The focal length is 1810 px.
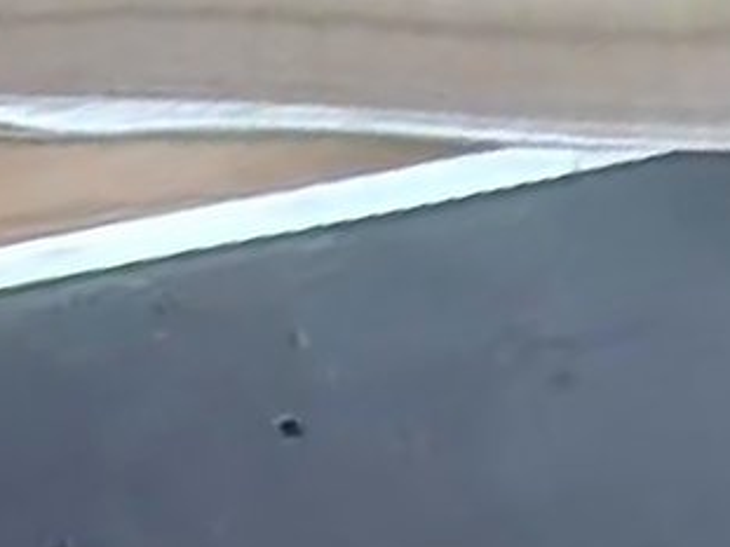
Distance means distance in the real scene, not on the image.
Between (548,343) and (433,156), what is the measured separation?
62 millimetres

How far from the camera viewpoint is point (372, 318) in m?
0.489

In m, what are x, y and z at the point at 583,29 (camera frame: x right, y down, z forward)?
(0.062, -0.071, 0.531)

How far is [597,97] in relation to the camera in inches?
20.65

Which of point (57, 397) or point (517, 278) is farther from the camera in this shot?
point (517, 278)

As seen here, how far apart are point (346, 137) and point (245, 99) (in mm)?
30

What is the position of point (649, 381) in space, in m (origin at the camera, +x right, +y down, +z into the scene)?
(0.074, 0.028, 0.490)

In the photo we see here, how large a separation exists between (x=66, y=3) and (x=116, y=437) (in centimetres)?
12.9

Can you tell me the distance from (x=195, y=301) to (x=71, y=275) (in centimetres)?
3.4

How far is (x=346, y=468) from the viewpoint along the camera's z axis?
1.494ft

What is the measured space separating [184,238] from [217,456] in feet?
0.229

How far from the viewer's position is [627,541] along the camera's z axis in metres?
0.454

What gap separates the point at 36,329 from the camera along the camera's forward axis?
18.39 inches

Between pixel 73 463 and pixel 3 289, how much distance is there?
0.059m

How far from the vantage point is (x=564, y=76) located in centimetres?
52.6

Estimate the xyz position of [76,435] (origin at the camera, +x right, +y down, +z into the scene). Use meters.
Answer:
(-0.071, 0.040, 0.446)

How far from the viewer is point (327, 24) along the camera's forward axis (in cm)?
51.7

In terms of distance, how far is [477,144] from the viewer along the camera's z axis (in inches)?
20.28

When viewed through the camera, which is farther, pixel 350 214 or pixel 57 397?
pixel 350 214

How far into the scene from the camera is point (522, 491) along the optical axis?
461 mm
